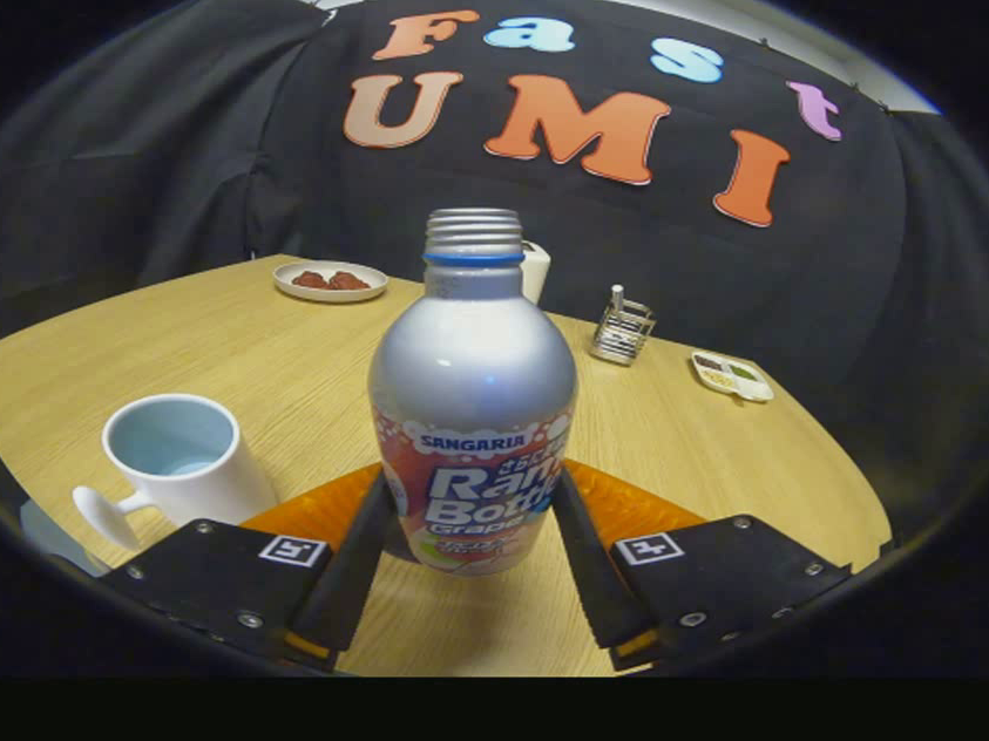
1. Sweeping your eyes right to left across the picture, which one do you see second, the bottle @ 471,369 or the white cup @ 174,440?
the white cup
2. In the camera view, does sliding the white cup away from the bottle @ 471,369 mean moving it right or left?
left
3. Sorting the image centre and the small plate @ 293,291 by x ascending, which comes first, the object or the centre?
the object
